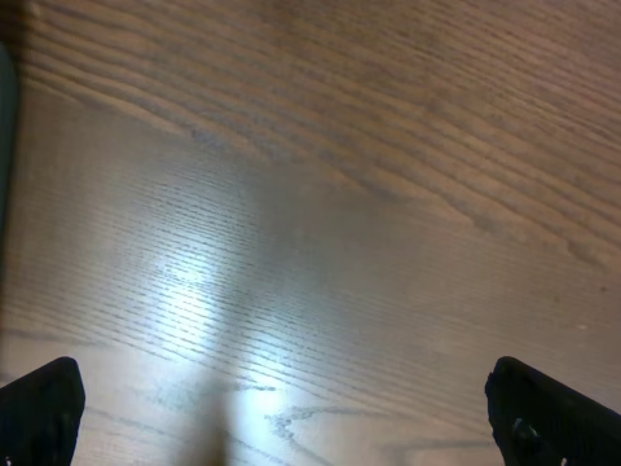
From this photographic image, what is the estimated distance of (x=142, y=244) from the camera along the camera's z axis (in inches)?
12.26

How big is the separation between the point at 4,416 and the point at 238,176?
24.6cm

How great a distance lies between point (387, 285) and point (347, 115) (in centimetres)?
13.6

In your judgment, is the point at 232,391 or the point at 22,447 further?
the point at 232,391

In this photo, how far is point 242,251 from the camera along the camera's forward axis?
0.321m

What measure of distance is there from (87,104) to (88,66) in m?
0.025

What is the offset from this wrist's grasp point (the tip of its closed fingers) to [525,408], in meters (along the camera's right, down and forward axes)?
(0.048, -0.001, -0.013)

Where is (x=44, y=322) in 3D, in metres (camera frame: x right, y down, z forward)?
(-0.215, 0.073, 0.322)

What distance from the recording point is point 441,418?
1.261 feet

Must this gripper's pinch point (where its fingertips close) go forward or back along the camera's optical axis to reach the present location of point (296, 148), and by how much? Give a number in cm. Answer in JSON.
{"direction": "forward", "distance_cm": 20.7}

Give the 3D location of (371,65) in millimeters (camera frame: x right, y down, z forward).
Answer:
(41, -115, 291)

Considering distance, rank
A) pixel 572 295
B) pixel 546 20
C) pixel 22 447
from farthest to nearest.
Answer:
pixel 572 295 → pixel 546 20 → pixel 22 447

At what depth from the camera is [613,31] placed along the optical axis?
0.300 metres

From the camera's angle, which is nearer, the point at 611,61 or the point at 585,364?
the point at 611,61

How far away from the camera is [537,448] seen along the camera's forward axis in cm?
7.9

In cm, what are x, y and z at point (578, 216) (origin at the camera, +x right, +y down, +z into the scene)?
(20.7, -1.3, 33.8)

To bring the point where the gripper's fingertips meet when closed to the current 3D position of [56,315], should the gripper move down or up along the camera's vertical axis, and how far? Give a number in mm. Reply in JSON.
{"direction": "down", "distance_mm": 32}

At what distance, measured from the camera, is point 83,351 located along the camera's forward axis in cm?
33.3

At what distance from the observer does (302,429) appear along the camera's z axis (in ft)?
1.228

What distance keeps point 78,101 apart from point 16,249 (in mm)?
124

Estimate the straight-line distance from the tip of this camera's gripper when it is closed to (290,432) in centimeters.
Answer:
31.5

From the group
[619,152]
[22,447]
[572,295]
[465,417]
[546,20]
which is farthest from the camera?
[465,417]

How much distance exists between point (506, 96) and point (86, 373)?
0.393 metres

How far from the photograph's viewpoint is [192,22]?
0.272m

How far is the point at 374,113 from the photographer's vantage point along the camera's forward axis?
0.300m

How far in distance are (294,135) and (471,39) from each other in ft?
0.447
